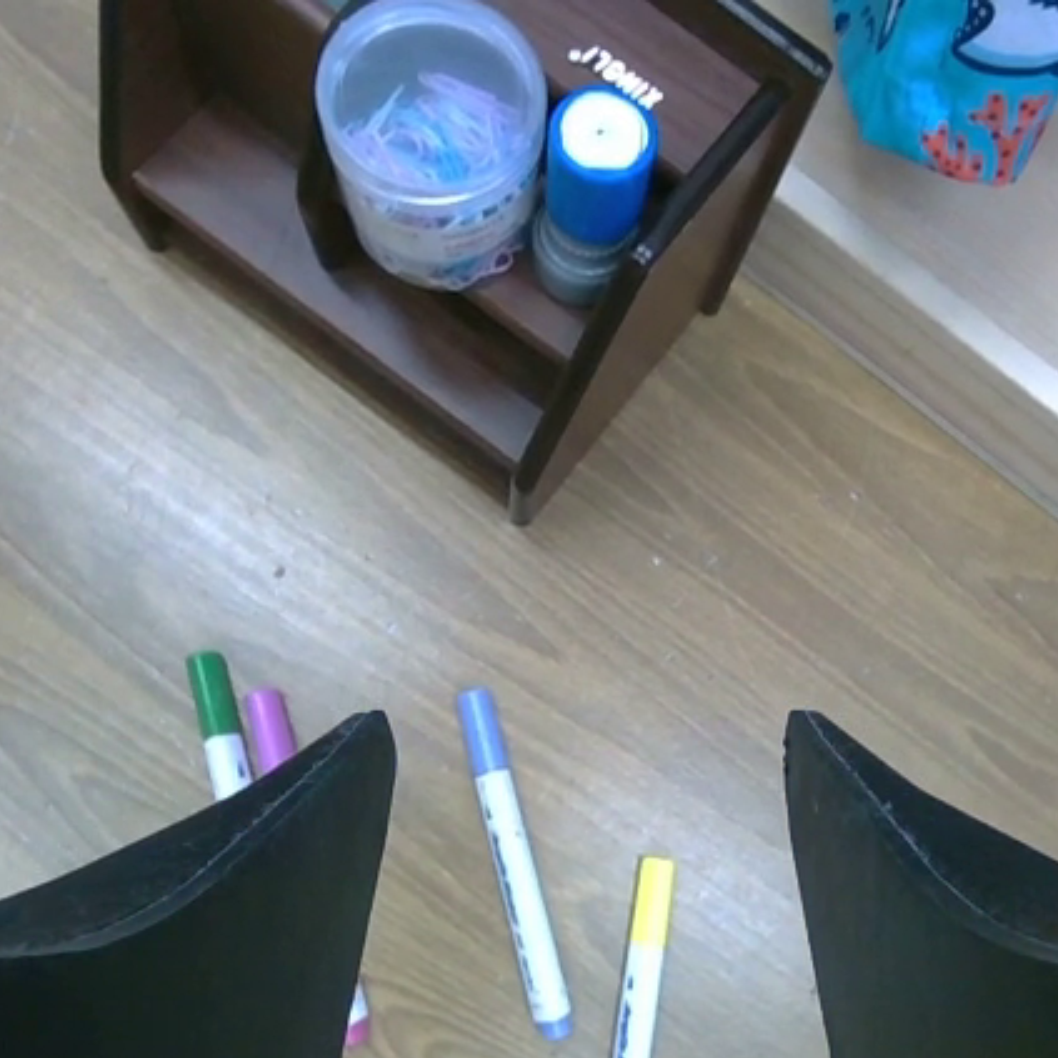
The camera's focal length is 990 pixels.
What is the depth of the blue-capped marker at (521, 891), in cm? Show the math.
Real size ≈ 12.2 cm
Endpoints: (471, 692), (558, 1039)
Size in pixels = √((558 − 471)² + (1039 − 692)²) = 358 px
Distance from the camera = focal length × real size ÷ size in pixels = 990 × 12.2 ÷ 358 = 33.7 cm
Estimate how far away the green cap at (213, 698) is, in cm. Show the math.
Real size ≈ 3.0 cm
Endpoints: (203, 651), (222, 734)
Size in pixels = √((222 − 203)² + (734 − 651)²) = 85 px
Distance from the camera = focal length × real size ÷ size in pixels = 990 × 3.0 ÷ 85 = 34.9 cm
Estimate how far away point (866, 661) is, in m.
0.388
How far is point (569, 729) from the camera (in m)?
0.364
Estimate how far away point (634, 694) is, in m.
0.371
